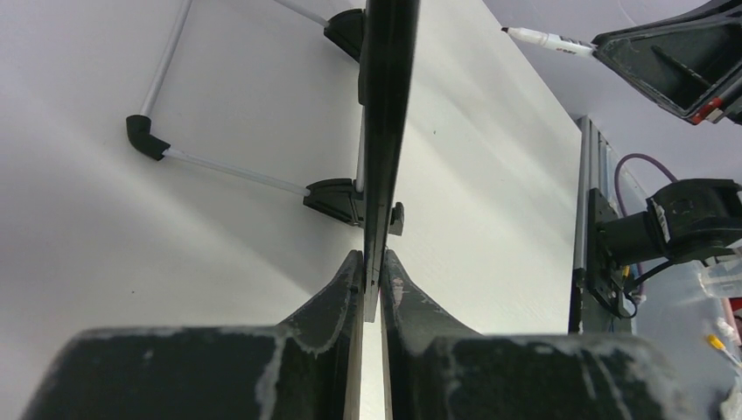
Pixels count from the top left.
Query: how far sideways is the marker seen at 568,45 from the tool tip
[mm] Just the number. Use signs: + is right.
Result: 143
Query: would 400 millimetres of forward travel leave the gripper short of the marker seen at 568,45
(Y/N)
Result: N.
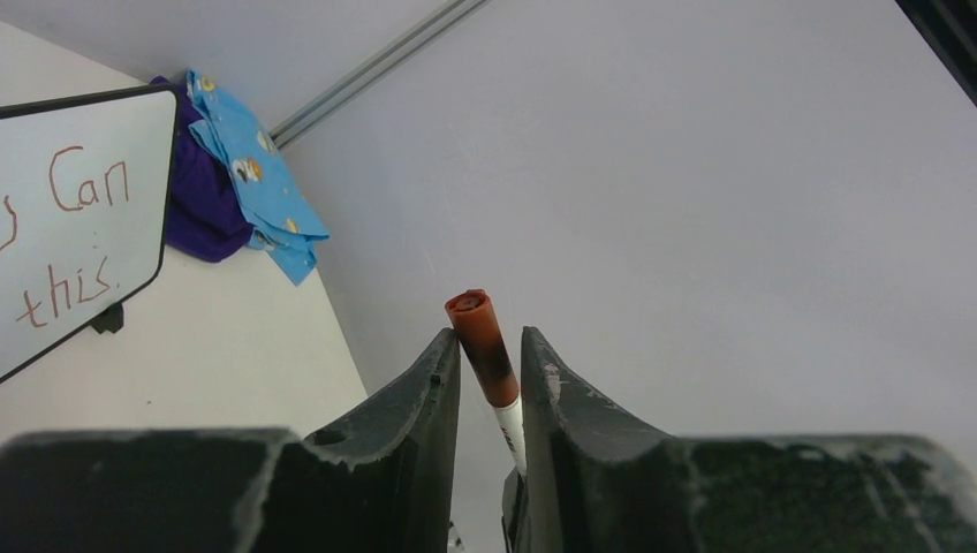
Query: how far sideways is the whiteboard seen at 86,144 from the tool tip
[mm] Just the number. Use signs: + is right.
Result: -292
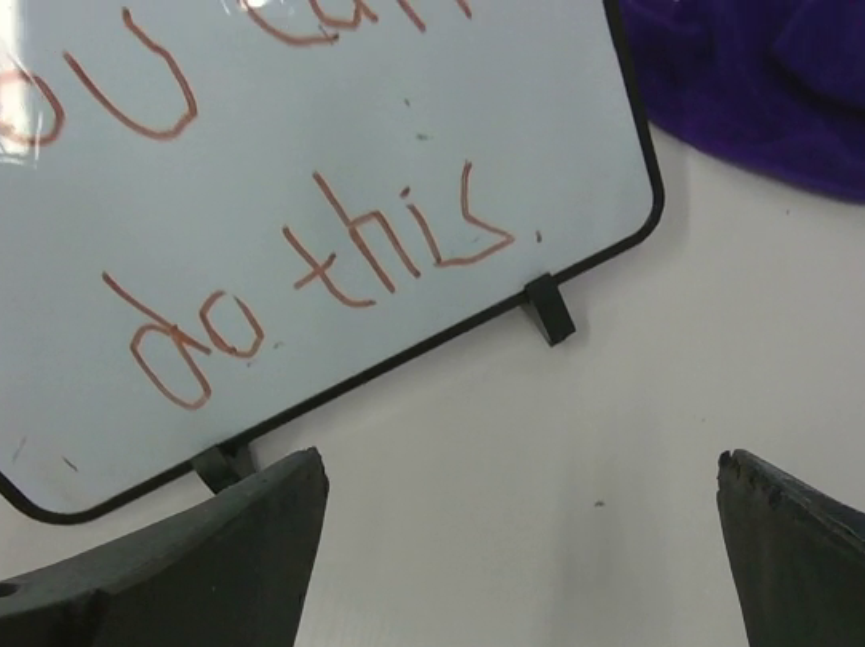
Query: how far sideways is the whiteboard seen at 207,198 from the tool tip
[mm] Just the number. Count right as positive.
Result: -113
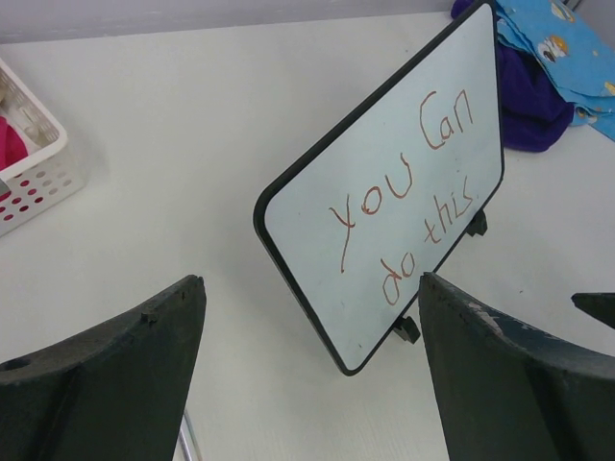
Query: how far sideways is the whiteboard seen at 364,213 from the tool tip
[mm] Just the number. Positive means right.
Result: 39
